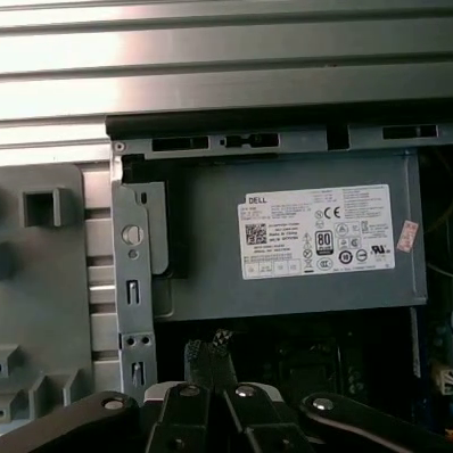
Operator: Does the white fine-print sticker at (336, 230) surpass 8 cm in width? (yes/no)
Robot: No
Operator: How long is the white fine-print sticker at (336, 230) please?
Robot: 7.6 cm
